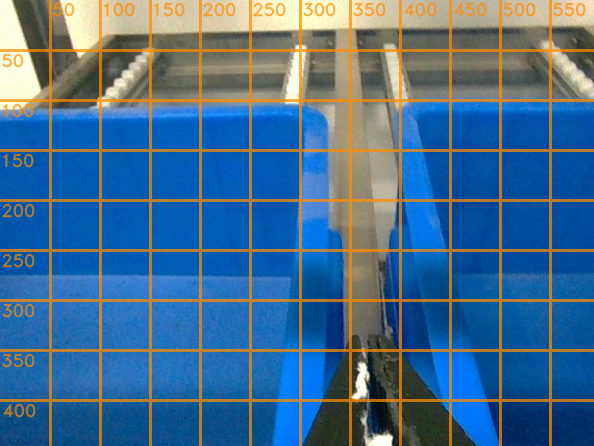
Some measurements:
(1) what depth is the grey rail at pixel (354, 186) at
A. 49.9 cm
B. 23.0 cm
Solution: A
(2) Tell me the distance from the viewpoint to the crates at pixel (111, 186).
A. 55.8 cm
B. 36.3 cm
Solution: B
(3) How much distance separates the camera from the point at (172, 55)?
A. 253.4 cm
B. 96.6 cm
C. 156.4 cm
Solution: B
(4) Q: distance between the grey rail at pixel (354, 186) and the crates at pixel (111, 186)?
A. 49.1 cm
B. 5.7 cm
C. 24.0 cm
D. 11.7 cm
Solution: C
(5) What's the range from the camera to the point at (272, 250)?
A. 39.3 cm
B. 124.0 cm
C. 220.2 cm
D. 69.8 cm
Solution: A
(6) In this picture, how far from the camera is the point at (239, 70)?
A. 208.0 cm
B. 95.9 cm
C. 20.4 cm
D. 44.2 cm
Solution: B
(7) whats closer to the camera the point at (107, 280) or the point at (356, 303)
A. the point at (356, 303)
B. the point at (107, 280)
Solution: A
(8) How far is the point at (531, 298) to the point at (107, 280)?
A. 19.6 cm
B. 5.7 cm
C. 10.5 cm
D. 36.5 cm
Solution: D
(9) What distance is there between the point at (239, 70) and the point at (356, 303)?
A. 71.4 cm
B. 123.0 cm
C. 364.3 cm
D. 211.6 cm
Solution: A
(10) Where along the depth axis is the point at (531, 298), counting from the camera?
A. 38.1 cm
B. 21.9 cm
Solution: A
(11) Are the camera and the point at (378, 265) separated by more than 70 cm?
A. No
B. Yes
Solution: A
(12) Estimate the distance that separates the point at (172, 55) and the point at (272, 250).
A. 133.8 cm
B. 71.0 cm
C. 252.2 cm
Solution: B
